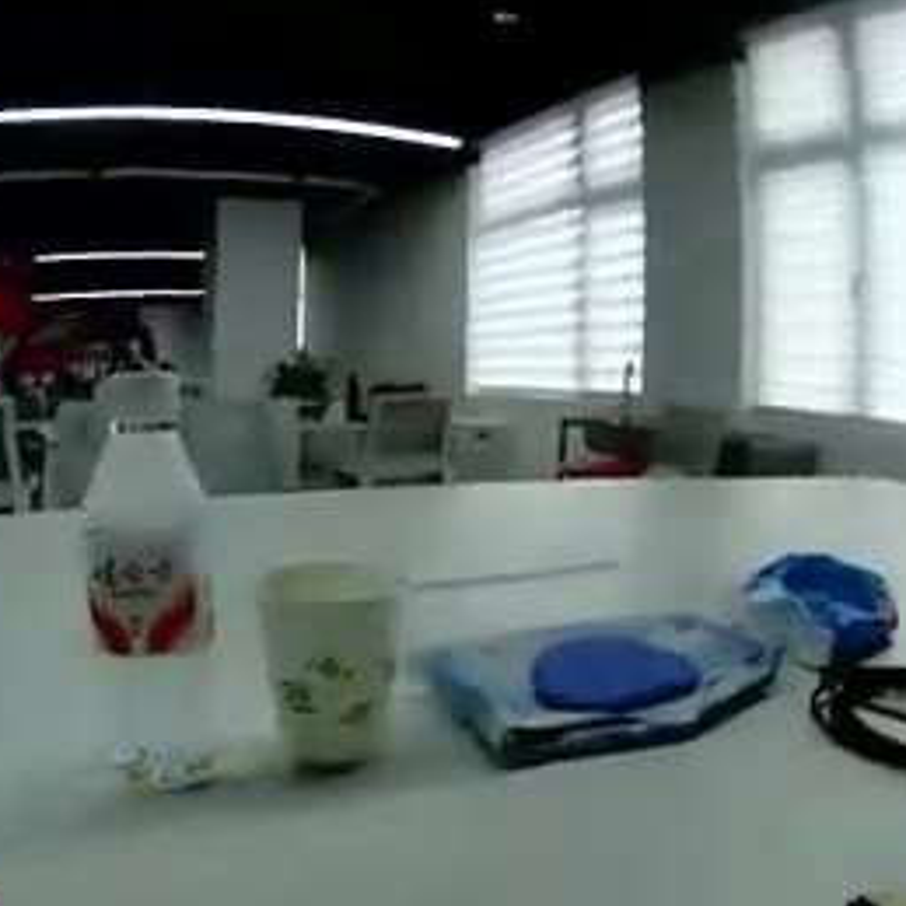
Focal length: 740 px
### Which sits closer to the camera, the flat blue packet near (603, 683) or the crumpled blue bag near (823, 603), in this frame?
The flat blue packet

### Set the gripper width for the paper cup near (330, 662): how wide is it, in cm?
Around 5.5 centimeters

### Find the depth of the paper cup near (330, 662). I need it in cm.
Around 30.9 centimeters

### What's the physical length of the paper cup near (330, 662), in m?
Around 0.101 meters

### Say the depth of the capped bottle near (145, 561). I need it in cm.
Around 27.6 centimeters

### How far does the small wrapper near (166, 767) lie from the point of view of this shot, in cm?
Around 30.5 centimeters

